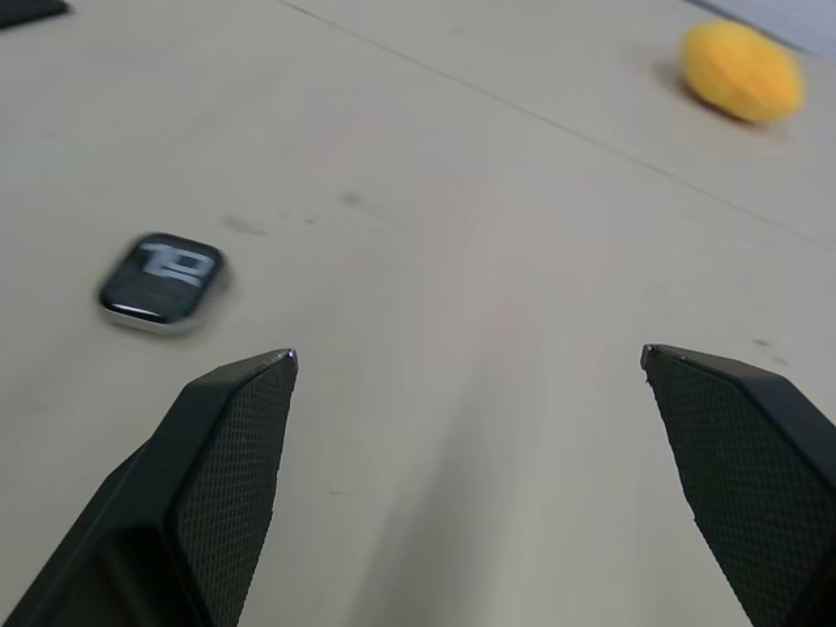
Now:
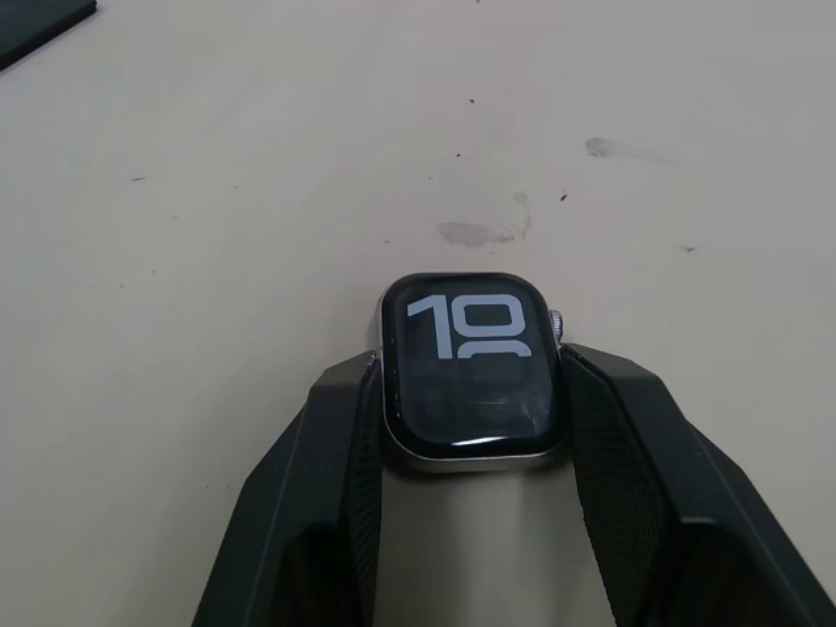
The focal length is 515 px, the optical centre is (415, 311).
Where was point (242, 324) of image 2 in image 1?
[85, 231]
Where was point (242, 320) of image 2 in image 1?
[86, 229]
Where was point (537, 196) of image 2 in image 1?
[298, 214]
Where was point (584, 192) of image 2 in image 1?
[328, 219]
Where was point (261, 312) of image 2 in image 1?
[99, 229]
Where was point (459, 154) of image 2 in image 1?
[266, 178]
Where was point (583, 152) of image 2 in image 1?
[343, 197]
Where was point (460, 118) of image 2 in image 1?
[280, 157]
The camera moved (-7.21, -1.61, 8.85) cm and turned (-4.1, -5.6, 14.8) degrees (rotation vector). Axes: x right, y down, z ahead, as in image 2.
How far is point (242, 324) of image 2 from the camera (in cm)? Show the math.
Same point in image 1: (85, 231)
Lens distortion: small
Without the rotation = (85, 231) rotated by (4.1, 5.6, -14.8) degrees = (136, 276)
Shift in x = 136 - 242 = -106 px
Pixels from centre = 136 - 415 = -279 px
Depth = (focal length · move right - pixels from centre · move ahead) / shift = (515 · (-7.21) - (-279) · 8.85) / (-106) = (-3713.15 - (-2469.15)) / (-106) = -1244 / (-106) = 11.7 cm
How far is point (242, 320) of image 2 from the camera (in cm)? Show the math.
Same point in image 1: (86, 229)
Lens distortion: small
Without the rotation = (86, 229) rotated by (4.1, 5.6, -14.8) degrees = (136, 274)
Shift in x = 136 - 242 = -106 px
Pixels from centre = 136 - 415 = -279 px
Depth = (focal length · move right - pixels from centre · move ahead) / shift = (515 · (-7.21) - (-279) · 8.85) / (-106) = (-3713.15 - (-2469.15)) / (-106) = -1244 / (-106) = 11.7 cm
